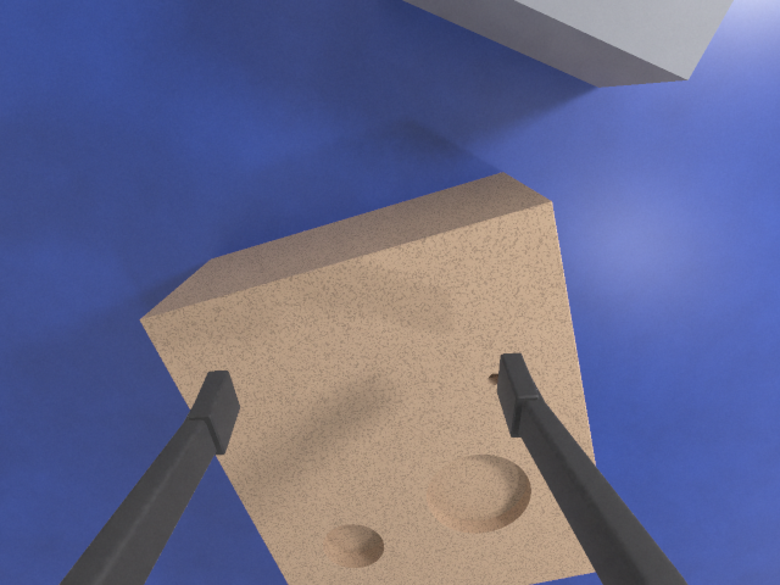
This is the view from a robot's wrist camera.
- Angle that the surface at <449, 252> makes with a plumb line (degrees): 90 deg
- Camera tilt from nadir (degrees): 22 deg
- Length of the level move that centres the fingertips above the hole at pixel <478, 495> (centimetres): 10 centimetres
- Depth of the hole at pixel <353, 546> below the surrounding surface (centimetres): 1 centimetre
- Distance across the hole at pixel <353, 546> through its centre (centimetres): 3 centimetres
